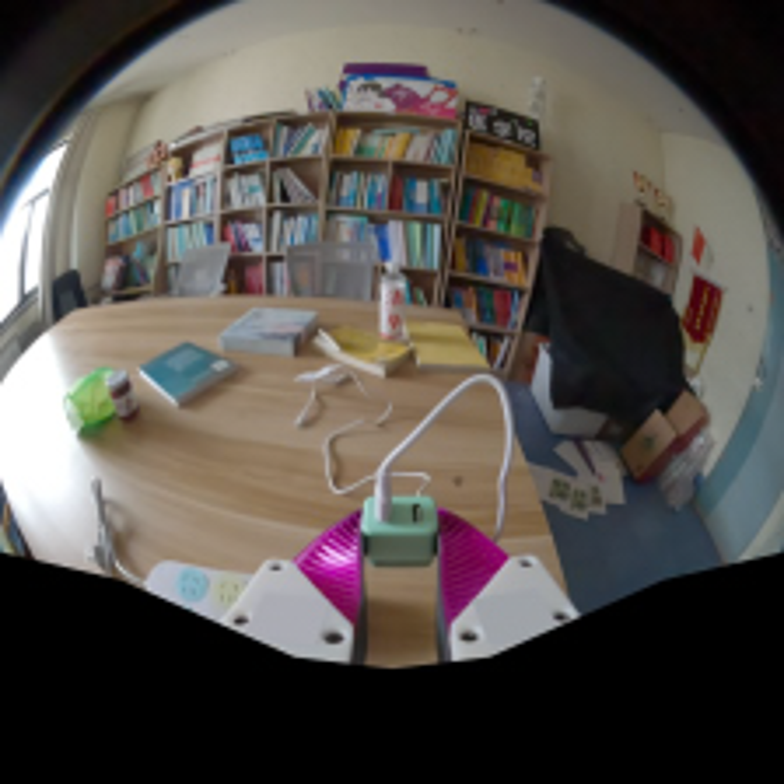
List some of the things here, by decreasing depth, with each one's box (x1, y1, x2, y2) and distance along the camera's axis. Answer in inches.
wooden bookshelf: [326, 112, 462, 304]; 75.5 in
gray chair: [168, 242, 231, 298]; 68.8 in
cardboard box: [532, 343, 606, 438]; 60.0 in
wooden bookshelf: [441, 130, 553, 378]; 57.8 in
gray chair: [284, 242, 378, 301]; 57.3 in
yellow book: [388, 133, 413, 161]; 56.8 in
yellow book: [406, 322, 490, 371]; 30.0 in
yellow book: [312, 326, 410, 378]; 28.3 in
gray book: [220, 308, 318, 357]; 27.7 in
white bottle: [378, 262, 406, 340]; 27.7 in
white charging cable: [294, 364, 430, 497]; 24.4 in
teal book: [140, 343, 238, 406]; 21.8 in

